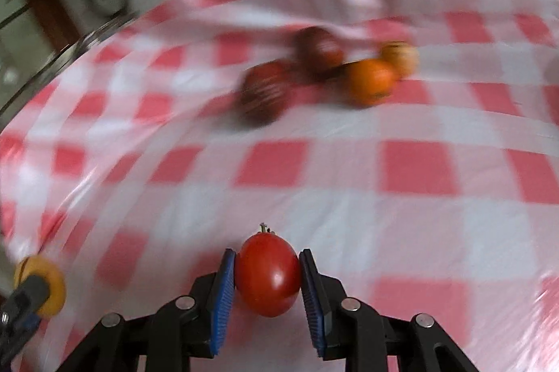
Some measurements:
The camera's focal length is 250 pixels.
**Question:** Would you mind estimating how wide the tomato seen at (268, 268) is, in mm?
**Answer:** Approx. 35mm.

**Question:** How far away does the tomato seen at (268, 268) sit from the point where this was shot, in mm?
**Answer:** Approx. 105mm.

